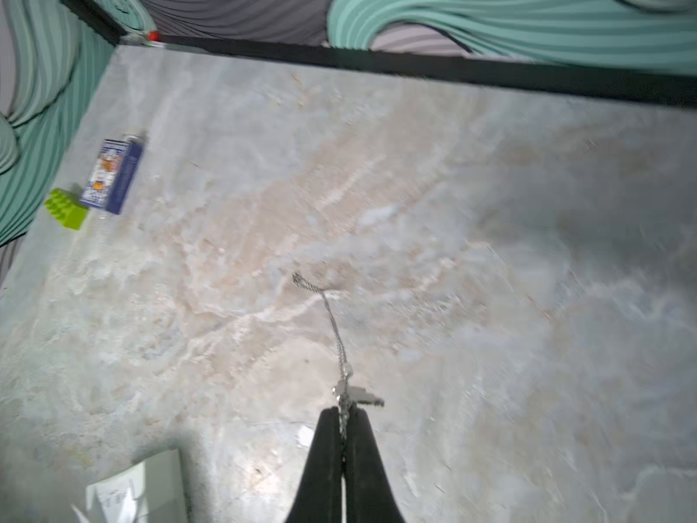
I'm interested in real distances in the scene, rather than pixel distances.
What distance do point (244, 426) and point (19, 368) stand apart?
1.189 ft

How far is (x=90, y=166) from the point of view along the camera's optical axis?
1.389 feet

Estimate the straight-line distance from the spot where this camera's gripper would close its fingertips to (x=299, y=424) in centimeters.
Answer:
16.6

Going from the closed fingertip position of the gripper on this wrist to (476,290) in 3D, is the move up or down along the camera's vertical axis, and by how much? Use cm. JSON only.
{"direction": "up", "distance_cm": 3.0}

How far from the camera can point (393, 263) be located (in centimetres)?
24.3

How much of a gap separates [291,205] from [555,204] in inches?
8.56

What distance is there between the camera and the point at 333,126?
0.961ft

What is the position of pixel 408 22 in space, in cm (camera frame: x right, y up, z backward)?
(5.4, 20.3, -26.6)

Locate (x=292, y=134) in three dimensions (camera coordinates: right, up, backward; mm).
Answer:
(-60, 126, -308)

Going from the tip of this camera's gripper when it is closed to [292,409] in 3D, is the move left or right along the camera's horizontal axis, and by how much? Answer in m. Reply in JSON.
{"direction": "left", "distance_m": 0.045}

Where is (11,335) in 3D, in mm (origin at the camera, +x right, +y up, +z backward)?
(-473, -96, -398)

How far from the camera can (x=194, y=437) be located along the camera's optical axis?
0.268m

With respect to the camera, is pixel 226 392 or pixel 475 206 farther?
pixel 226 392

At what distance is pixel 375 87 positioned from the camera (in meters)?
0.288

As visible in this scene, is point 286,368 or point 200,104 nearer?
point 286,368

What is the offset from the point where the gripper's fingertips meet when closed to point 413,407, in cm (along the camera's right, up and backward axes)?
(4.9, -4.9, -12.0)

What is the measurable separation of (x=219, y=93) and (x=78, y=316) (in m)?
0.315

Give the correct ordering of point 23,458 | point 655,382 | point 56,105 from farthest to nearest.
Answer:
point 56,105 → point 23,458 → point 655,382

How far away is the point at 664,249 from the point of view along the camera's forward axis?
190 mm

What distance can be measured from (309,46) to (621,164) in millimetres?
314

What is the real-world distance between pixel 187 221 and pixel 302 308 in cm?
18.0

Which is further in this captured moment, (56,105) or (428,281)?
(56,105)

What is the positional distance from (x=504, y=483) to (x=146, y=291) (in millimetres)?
371

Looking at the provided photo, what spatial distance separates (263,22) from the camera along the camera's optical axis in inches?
13.32

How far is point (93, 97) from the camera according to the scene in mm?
469

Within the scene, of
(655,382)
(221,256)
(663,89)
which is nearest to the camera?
(655,382)

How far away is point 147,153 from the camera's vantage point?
1.252 feet
